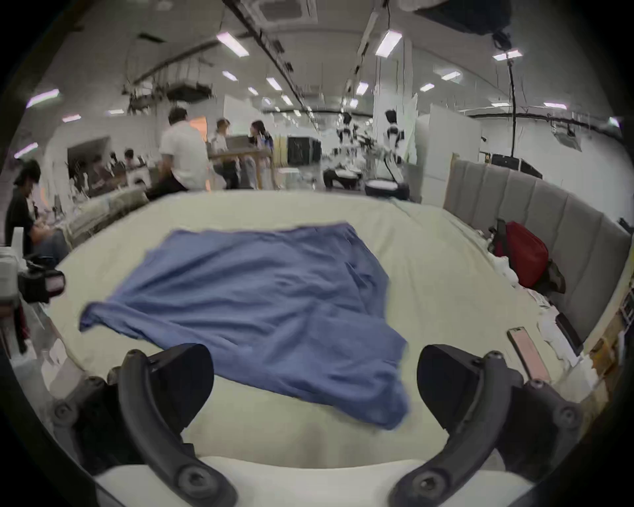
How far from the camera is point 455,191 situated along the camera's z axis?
2.896 ft

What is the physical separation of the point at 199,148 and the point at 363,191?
2.942 metres

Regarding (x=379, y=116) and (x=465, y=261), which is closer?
(x=465, y=261)

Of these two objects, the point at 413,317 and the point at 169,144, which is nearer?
the point at 413,317

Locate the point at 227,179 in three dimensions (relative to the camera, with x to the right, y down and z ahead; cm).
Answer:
(-134.1, -110.9, 247.3)

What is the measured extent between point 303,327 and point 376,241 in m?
0.381

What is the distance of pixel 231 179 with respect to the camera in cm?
249.1

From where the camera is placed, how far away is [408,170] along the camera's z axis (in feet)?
10.621

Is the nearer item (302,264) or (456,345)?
(456,345)

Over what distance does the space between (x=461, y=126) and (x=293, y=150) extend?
6886 millimetres

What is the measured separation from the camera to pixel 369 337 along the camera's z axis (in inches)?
9.49

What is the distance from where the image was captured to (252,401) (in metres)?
0.171

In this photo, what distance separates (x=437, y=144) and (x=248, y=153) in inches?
108.31

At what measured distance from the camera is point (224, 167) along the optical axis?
2.417 metres

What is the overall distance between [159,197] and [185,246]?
57.60 inches

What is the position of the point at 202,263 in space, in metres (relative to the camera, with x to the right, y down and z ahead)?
(-0.273, 0.023, 0.398)

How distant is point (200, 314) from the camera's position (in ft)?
0.901

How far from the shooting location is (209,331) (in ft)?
0.811

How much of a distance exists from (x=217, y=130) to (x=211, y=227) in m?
2.637

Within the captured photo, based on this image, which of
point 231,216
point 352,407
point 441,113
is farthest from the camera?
point 441,113

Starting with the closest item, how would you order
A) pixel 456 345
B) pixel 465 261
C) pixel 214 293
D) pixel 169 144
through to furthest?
1. pixel 456 345
2. pixel 214 293
3. pixel 465 261
4. pixel 169 144

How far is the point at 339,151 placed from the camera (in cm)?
339.3

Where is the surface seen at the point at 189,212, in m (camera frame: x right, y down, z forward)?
(-0.608, -0.195, 0.748)
